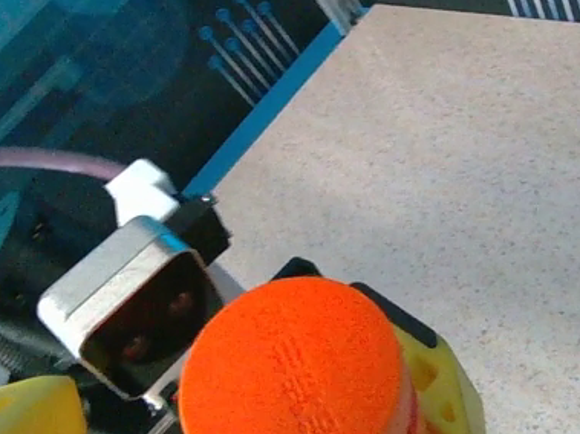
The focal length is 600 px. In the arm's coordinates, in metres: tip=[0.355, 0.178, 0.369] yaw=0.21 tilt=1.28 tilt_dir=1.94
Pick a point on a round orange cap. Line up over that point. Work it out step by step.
Round orange cap: pixel (293, 399)
Where the gripper would land: below the picture
Error right in the picture ≈ -0.023 m
Error up in the picture ≈ 0.013 m
Picture right, in the arm's axes = (cos(yaw), sin(yaw)) = (cos(0.21), sin(0.21)) = (0.978, 0.208)
Picture up, in the arm's axes = (-sin(yaw), cos(yaw)) = (-0.208, 0.978)
Move = error right · picture right + error up · picture up = -0.023 · (0.978, 0.208) + 0.013 · (-0.208, 0.978) = (-0.025, 0.008) m
Goal = tip + move = (0.355, 0.178) + (-0.025, 0.008) = (0.330, 0.186) m
Distance to move = √((-0.025)² + 0.008²) = 0.026 m
Lined up before the move (within 0.02 m)? 0.026 ≥ 0.02, so no
